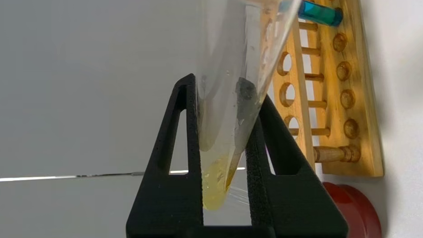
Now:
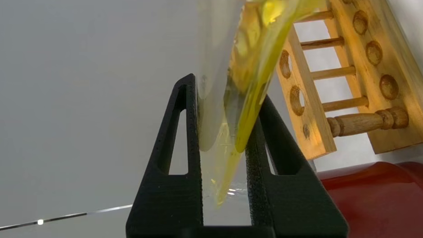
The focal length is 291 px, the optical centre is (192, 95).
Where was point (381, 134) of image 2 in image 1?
[333, 161]
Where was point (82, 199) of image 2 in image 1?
[37, 163]
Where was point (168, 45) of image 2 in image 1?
[151, 24]
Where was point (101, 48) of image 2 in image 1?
[79, 8]
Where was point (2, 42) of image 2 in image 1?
out of view
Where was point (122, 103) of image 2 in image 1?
[94, 73]
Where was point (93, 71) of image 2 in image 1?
[67, 31]
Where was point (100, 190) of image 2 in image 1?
[58, 158]
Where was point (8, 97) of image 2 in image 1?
out of view
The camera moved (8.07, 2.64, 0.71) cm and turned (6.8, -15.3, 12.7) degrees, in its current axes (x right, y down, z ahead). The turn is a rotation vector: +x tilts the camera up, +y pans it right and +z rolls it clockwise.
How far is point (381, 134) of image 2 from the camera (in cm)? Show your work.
Match in image 1: (333, 161)
Lens distortion: small
Corrected for the turn = (333, 161) rotated by (-6.8, 15.3, -12.7) degrees = (472, 165)
Shift in x = 472 - 381 = 91 px
Pixels from centre = 472 - 192 = 280 px
Depth = (focal length * move right - pixels from centre * move ahead) / shift = (291 * 8.07 - 280 * 0.71) / 91 = (2348.37 - 198.8) / 91 = 2149.57 / 91 = 23.6 cm
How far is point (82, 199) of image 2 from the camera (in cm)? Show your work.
Match in image 1: (37, 163)
Lens distortion: small
Corrected for the turn = (37, 163) rotated by (-6.8, 15.3, -12.7) degrees = (142, 215)
Shift in x = 142 - 82 = 60 px
Pixels from centre = 142 - 192 = -50 px
Depth = (focal length * move right - pixels from centre * move ahead) / shift = (291 * 8.07 - (-50) * 0.71) / 60 = (2348.37 - (-35.5)) / 60 = 2383.87 / 60 = 39.7 cm
